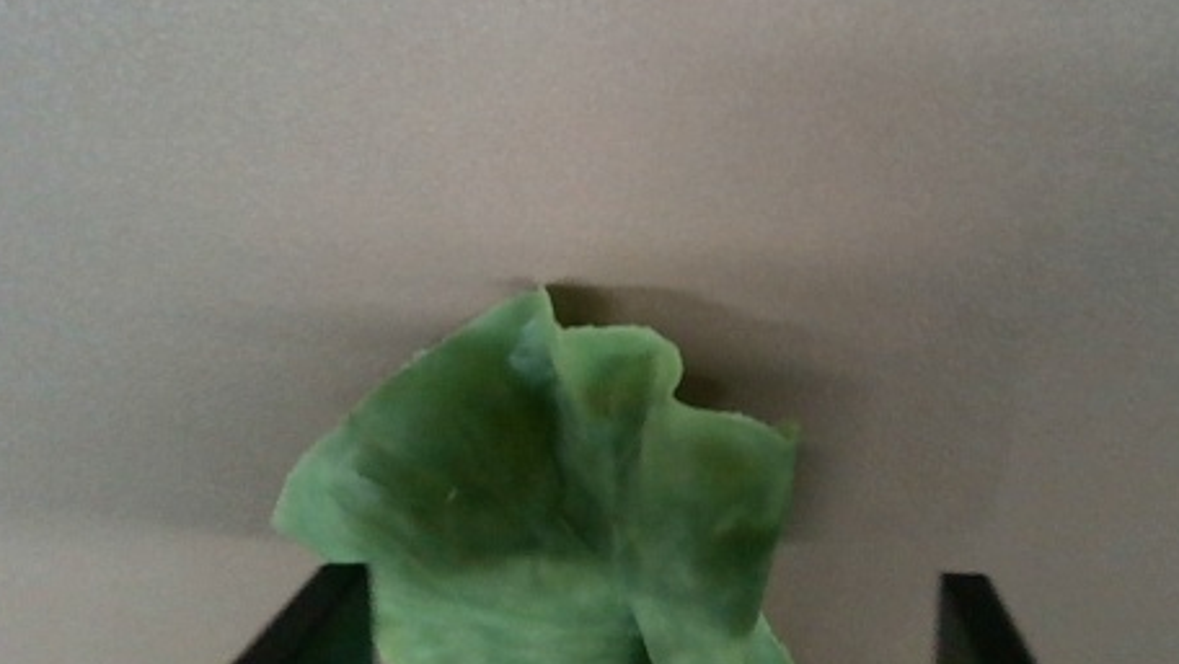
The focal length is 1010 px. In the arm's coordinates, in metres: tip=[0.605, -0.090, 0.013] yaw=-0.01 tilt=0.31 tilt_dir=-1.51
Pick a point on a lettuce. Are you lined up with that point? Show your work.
Lettuce: at (570, 582)
Going straight down, the gripper lands at: (656, 624)
Gap right in the picture ~ -0.013 m
Gap up in the picture ~ 0.010 m
Picture right, in the arm's axes = (cos(yaw), sin(yaw)) = (cos(-0.01), sin(-0.01)) = (1.000, -0.010)
Picture up, in the arm's axes = (-sin(yaw), cos(yaw)) = (0.010, 1.000)
Move = gap right * picture right + gap up * picture up = -0.013 * (1.000, -0.010) + 0.010 * (0.010, 1.000) = (-0.013, 0.010) m
New position = tip + move = (0.605, -0.090) + (-0.013, 0.010) = (0.592, -0.080) m
Length of the move = sqrt((-0.013)**2 + 0.010**2) = 0.016 m
Lined up (within 0.02 m)? 0.016 < 0.02, so yes
